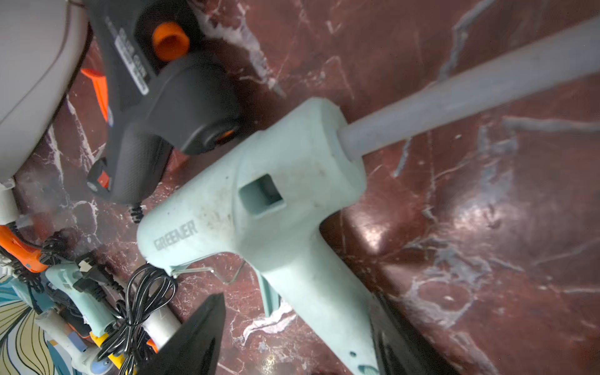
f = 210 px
lateral offset of the black glue gun at (156,114) from the gripper fingers, in cm? A rough figure will do. Answer: Left 7 centimeters.
State the up/down offset of the black glue gun at (156,114) from the gripper's pointing line in the gripper's own frame. (Unit: cm) A rough figure will do. Answer: Up 7 centimeters.
How far ahead, along the approach direction, is the black glue gun at (156,114) from the gripper fingers, in cm? A rough figure will do. Answer: Roughly 4 centimeters.
